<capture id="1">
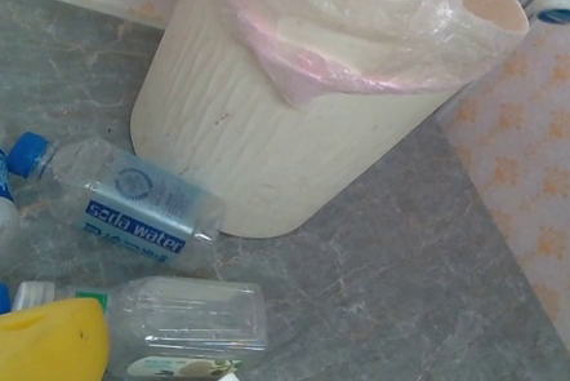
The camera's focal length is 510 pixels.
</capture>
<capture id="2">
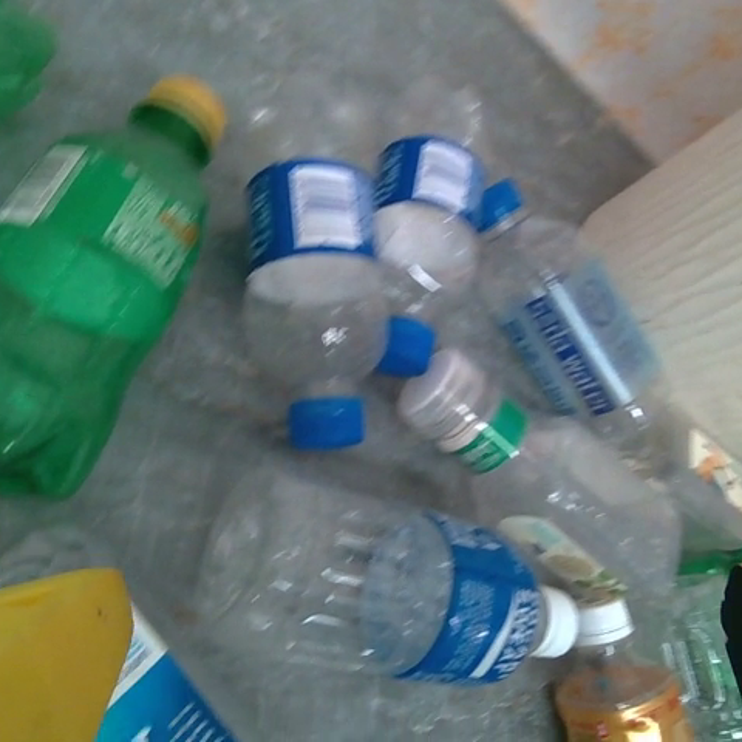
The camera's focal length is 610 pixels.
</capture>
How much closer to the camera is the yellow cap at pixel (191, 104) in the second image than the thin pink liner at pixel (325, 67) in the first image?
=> 99 millimeters.
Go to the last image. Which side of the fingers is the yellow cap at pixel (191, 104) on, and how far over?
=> Left: 90 millimeters.
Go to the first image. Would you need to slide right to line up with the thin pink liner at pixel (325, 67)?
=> No.
